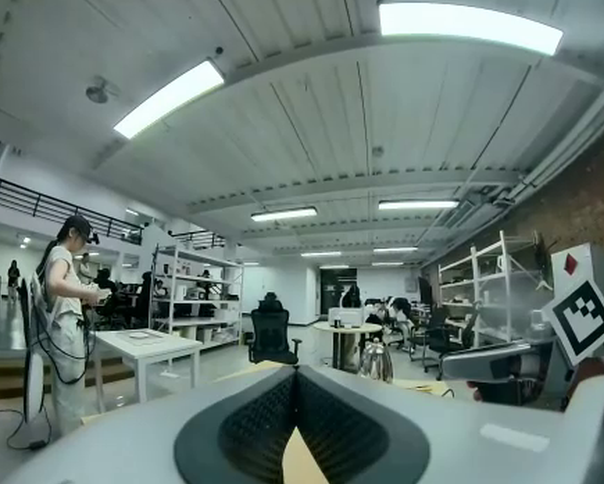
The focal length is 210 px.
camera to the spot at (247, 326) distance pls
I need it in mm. around 5459 mm
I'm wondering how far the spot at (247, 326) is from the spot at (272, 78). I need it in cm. around 560.8 cm
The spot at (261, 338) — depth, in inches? around 95.3 in
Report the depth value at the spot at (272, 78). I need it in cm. around 134.6 cm
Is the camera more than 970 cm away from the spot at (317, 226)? no
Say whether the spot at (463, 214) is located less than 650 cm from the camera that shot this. yes
